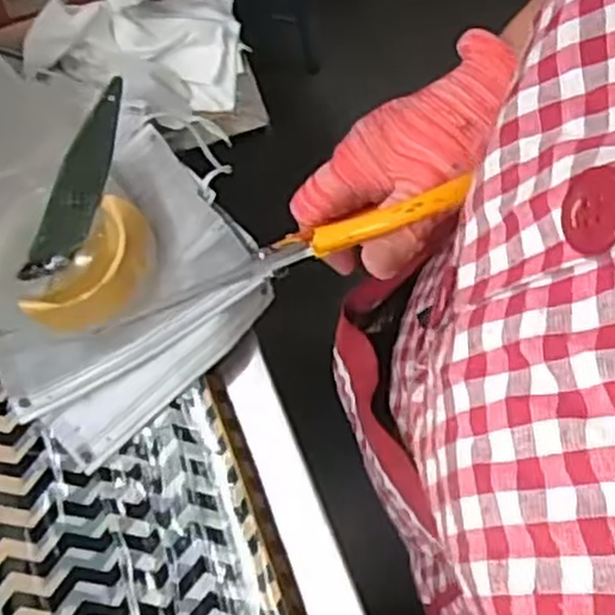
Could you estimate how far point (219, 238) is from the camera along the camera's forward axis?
513mm

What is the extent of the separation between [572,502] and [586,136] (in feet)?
0.338

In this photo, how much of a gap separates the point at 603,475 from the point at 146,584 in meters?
0.363

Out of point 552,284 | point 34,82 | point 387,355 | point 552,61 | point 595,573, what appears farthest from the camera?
point 34,82

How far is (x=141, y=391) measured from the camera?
20.12 inches

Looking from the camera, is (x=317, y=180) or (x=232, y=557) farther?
(x=232, y=557)

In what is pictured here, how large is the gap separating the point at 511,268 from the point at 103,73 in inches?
16.54

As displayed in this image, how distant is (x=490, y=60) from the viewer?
352mm

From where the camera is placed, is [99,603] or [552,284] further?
[99,603]

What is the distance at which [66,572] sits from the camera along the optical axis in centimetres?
49.2

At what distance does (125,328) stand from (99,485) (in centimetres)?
9.6

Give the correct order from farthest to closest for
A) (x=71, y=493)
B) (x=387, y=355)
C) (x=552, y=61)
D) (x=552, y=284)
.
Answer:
(x=71, y=493) > (x=387, y=355) > (x=552, y=61) > (x=552, y=284)

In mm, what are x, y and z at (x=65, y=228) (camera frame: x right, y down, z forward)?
(-143, -47, 477)

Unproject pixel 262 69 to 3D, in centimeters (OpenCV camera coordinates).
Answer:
(-7.9, -41.6, 136.7)

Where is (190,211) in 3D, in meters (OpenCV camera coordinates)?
(-0.076, -0.062, 0.517)

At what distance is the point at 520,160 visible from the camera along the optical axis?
24.3 cm

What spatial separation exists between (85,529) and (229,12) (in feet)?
1.247

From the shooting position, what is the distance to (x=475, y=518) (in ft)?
0.721

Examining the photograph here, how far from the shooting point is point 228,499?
496 mm

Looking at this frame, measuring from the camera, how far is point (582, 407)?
19.9 centimetres

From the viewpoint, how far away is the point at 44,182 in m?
0.485

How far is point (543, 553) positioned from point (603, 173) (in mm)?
98
